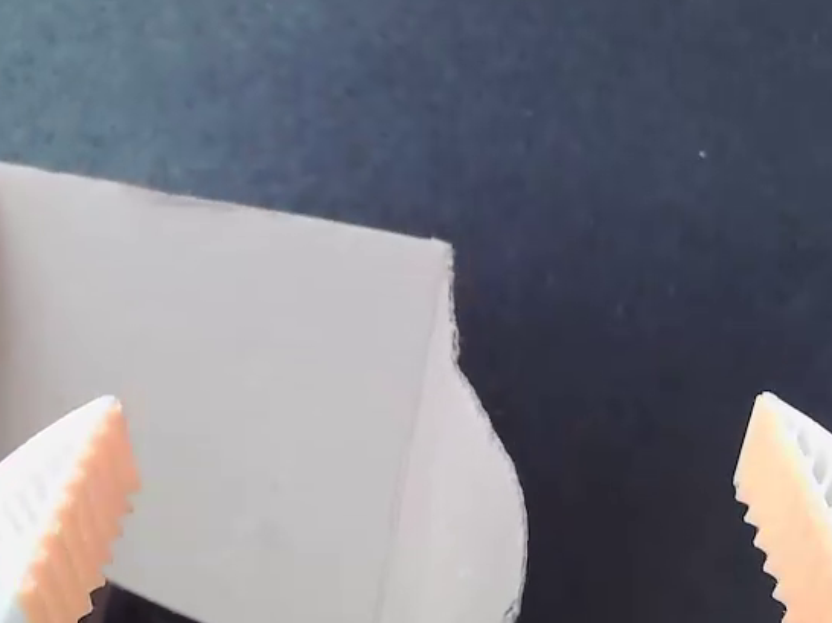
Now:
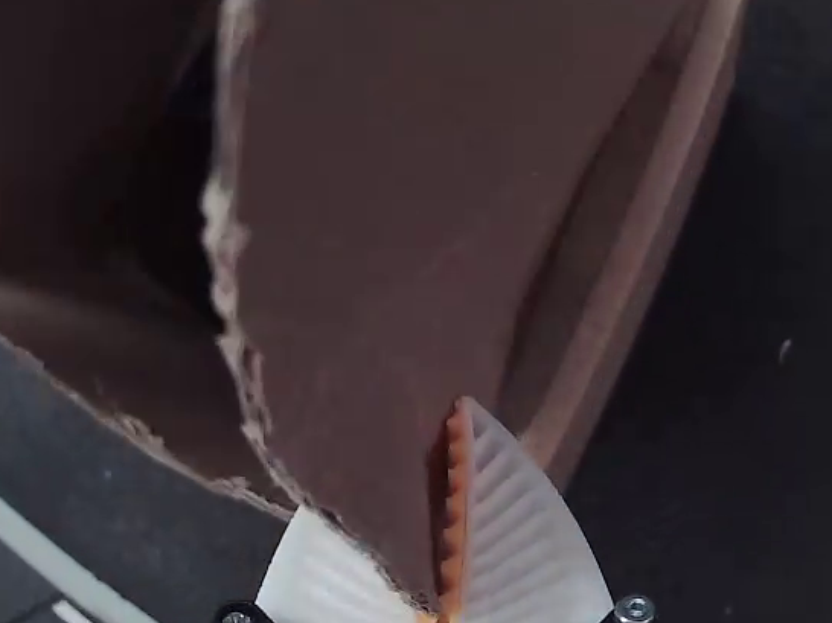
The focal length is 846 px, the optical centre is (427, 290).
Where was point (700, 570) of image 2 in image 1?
out of view
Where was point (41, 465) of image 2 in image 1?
out of view
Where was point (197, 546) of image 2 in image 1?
out of view
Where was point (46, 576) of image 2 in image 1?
out of view
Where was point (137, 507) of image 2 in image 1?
out of view
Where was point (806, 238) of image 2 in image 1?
out of view
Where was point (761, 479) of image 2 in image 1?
out of view
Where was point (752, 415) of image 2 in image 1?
out of view
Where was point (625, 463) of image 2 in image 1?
out of view
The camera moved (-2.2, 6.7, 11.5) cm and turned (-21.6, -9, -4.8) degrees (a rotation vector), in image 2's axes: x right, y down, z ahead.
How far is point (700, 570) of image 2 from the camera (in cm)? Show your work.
Same point in image 1: out of view, so can't triangulate
Depth ≈ 22.8 cm
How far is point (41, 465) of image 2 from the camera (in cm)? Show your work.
Same point in image 1: out of view, so can't triangulate
Depth ≈ 33.7 cm
